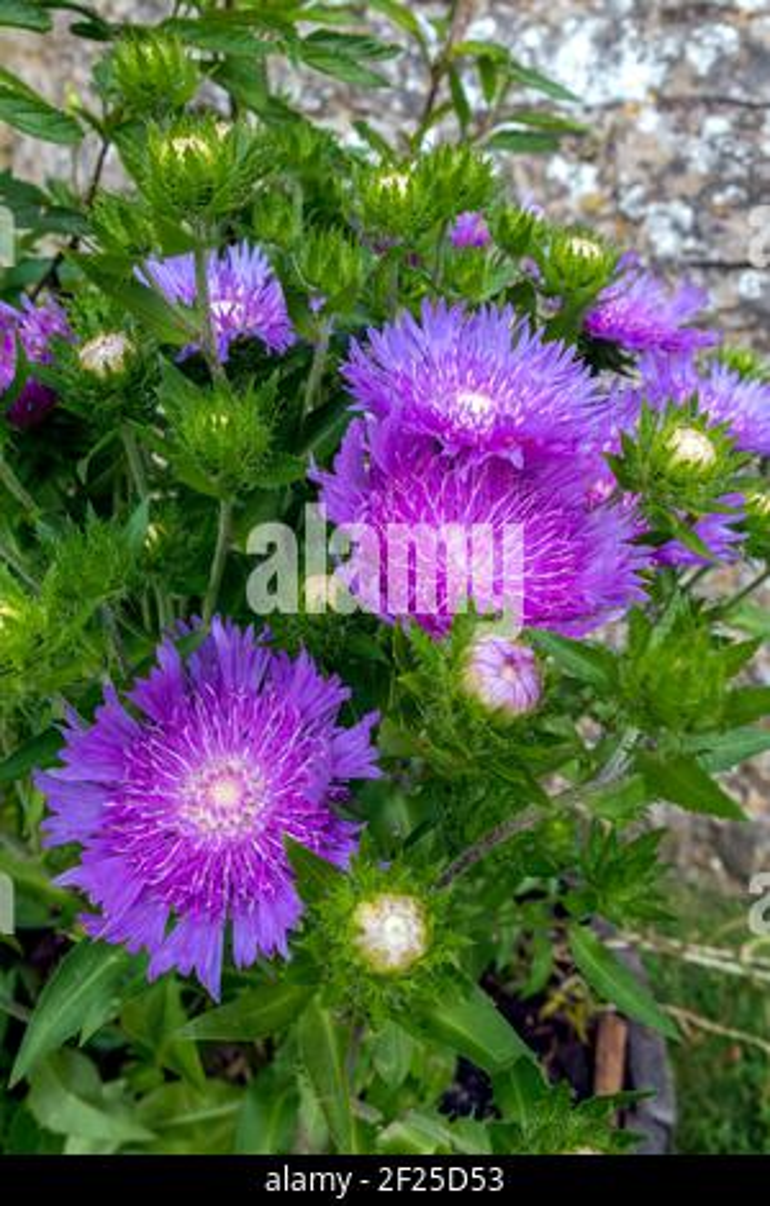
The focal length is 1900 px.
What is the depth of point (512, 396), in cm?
44.8
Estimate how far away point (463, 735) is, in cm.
40.7
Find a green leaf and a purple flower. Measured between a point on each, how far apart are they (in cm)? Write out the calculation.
Green leaf: pixel (329, 1073), depth ~ 44.1 cm
Purple flower: pixel (206, 801), depth ~ 44.1 cm
Difference in the image plane ~ 6.9 cm
Depth difference = 44.1 - 44.1 = 0.0 cm
Total distance = sqrt(difference in the image plane**2 + depth difference**2) = sqrt(6.9**2 + 0.0**2) = 6.9 cm
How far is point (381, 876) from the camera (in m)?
0.413
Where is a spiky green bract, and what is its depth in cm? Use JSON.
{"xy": [363, 958], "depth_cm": 40.3}
